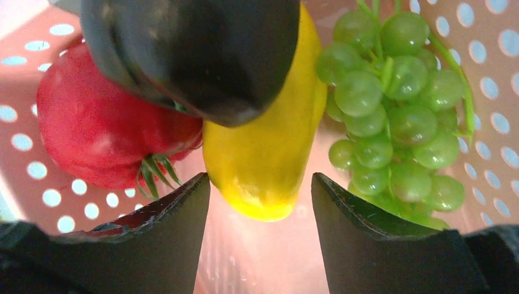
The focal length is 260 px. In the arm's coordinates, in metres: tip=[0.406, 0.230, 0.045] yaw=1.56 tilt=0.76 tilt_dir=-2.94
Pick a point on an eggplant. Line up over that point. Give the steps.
Eggplant: at (197, 54)
Spot straight below the gripper: (260, 178)
Gap right in the picture ≈ -0.002 m
Gap up in the picture ≈ 0.053 m
Picture right, in the arm's axes = (cos(yaw), sin(yaw)) = (cos(1.56), sin(1.56)) = (0.011, 1.000)
Picture up, in the arm's axes = (-sin(yaw), cos(yaw)) = (-1.000, 0.011)
Move = gap right × picture right + gap up × picture up = -0.002 × (0.011, 1.000) + 0.053 × (-1.000, 0.011) = (-0.053, -0.001) m
Target = tip + move = (0.406, 0.230) + (-0.053, -0.001) = (0.353, 0.229) m
Length of the move = √((-0.053)² + (-0.001)²) = 0.053 m
Lined up before moving (within 0.02 m)? 0.053 ≥ 0.02, so no
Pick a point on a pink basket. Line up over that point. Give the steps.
Pink basket: at (260, 257)
Spot straight below the gripper: (260, 178)
Gap right in the picture ≈ -0.006 m
Gap up in the picture ≈ -0.067 m
Picture right, in the arm's axes = (cos(yaw), sin(yaw)) = (cos(1.56), sin(1.56)) = (0.011, 1.000)
Picture up, in the arm's axes = (-sin(yaw), cos(yaw)) = (-1.000, 0.011)
Move = gap right × picture right + gap up × picture up = -0.006 × (0.011, 1.000) + (-0.067) × (-1.000, 0.011) = (0.067, -0.007) m
Target = tip + move = (0.406, 0.230) + (0.067, -0.007) = (0.473, 0.223) m
Length of the move = √(0.067² + (-0.007)²) = 0.067 m
Lined up before moving (within 0.02 m)? 0.067 ≥ 0.02, so no
